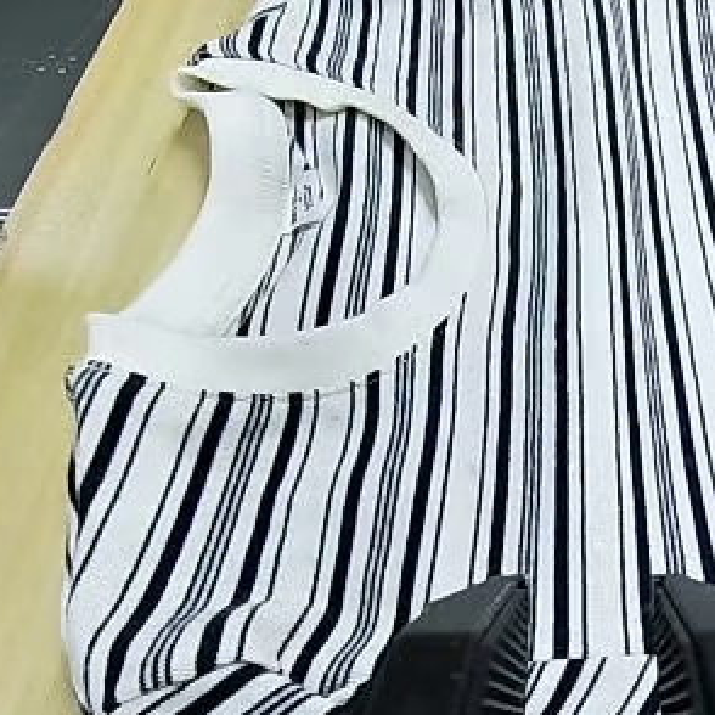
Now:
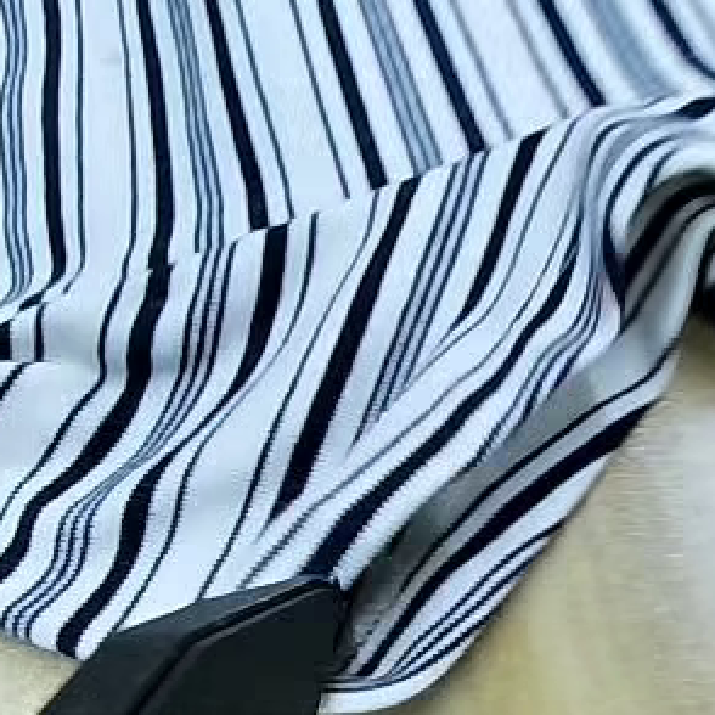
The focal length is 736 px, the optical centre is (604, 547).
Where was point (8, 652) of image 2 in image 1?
out of view
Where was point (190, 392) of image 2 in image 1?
out of view
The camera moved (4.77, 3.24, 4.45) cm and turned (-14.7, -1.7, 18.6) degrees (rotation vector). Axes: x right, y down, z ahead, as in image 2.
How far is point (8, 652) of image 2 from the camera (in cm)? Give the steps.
Same point in image 1: out of view, so can't triangulate
Depth ~ 10.7 cm
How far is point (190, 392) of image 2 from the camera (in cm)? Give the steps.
Same point in image 1: out of view, so can't triangulate
Depth ~ 11.1 cm
